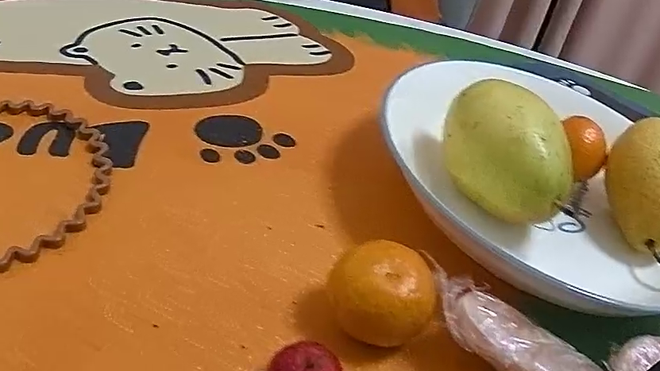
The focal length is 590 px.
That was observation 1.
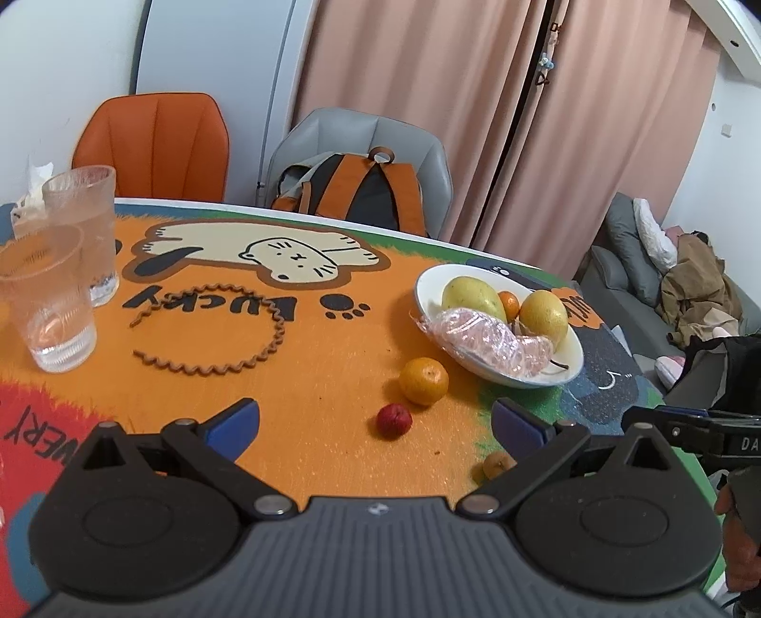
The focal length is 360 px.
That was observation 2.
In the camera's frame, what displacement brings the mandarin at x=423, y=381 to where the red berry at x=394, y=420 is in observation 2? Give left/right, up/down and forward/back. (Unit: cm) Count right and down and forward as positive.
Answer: -2.4, +2.4, -2.3
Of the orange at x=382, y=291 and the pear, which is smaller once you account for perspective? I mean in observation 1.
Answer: orange
